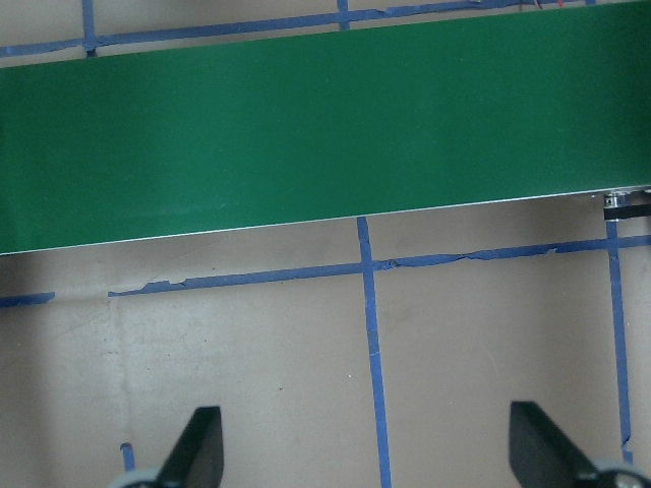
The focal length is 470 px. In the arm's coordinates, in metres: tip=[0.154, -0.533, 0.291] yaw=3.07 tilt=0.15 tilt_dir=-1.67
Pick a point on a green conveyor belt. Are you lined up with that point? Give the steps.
Green conveyor belt: at (519, 106)
Going straight down, the gripper lands at: (340, 316)
Error right in the image ≈ 0.145 m
Error up in the image ≈ 0.175 m
Image right, in the arm's axes = (cos(yaw), sin(yaw)) = (cos(3.07), sin(3.07)) = (-0.997, 0.072)
Image up, in the arm's axes = (-sin(yaw), cos(yaw)) = (-0.072, -0.997)
Move = error right · image right + error up · image up = 0.145 · (-0.997, 0.072) + 0.175 · (-0.072, -0.997) = (-0.157, -0.164) m
Goal = tip + move = (0.154, -0.533) + (-0.157, -0.164) = (-0.003, -0.697) m
Distance to move = √((-0.157)² + (-0.164)²) = 0.227 m
Lined up (within 0.02 m)? 0.227 ≥ 0.02, so no
